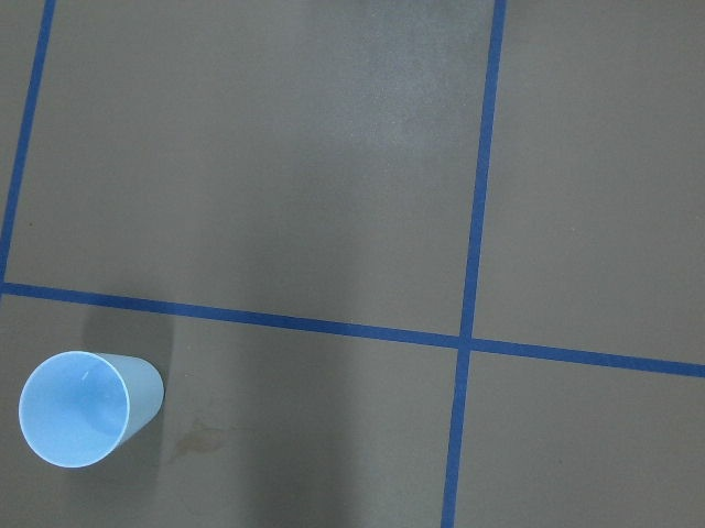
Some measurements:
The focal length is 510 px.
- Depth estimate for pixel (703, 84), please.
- 0.425m
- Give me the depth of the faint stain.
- 0.417m
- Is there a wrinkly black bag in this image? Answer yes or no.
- no
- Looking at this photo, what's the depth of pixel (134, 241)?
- 0.434m
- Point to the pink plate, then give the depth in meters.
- not in view
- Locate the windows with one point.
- windows not found
